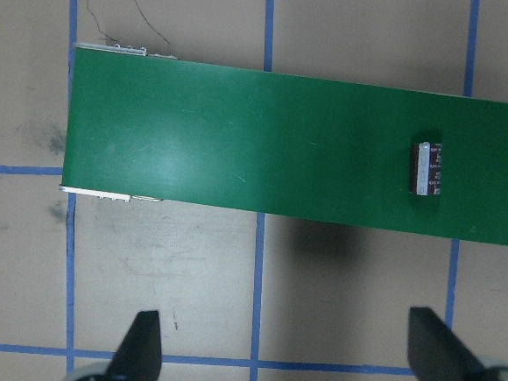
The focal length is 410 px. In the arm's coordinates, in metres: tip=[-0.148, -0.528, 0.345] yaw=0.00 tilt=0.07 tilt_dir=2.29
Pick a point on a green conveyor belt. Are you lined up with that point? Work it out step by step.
Green conveyor belt: pixel (315, 149)
Spot straight below the gripper: (272, 211)
Offset right in the picture ~ 0.046 m
Offset up in the picture ~ 0.065 m
Picture right, in the arm's axes = (cos(yaw), sin(yaw)) = (cos(0.00), sin(0.00)) = (1.000, 0.000)
Picture up, in the arm's axes = (-sin(yaw), cos(yaw)) = (0.000, 1.000)
Move = offset right * picture right + offset up * picture up = 0.046 * (1.000, 0.000) + 0.065 * (0.000, 1.000) = (0.046, 0.065) m
Target = tip + move = (-0.148, -0.528) + (0.046, 0.065) = (-0.102, -0.463) m
Length of the move = sqrt(0.046**2 + 0.065**2) = 0.080 m
Lined up (within 0.02 m)? 0.080 >= 0.02, so no
